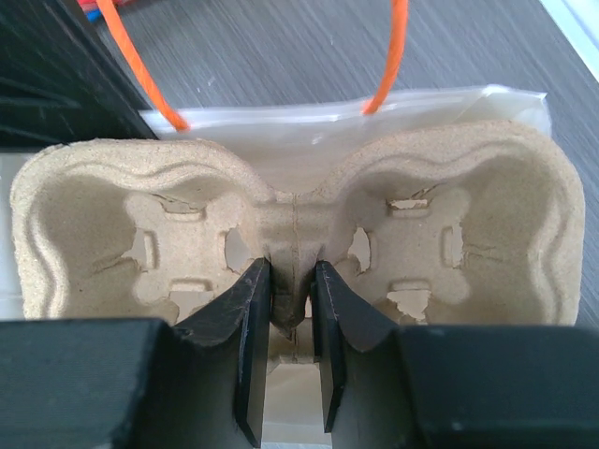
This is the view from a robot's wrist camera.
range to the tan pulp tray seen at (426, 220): 163 millimeters
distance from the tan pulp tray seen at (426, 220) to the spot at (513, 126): 51 millimeters
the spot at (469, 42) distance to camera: 416 millimeters
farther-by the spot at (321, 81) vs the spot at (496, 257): 265 millimeters
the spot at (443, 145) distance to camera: 127 millimeters
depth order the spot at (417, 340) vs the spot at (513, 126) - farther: the spot at (513, 126)
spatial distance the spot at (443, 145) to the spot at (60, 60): 122 millimeters
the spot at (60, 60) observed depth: 103 millimeters
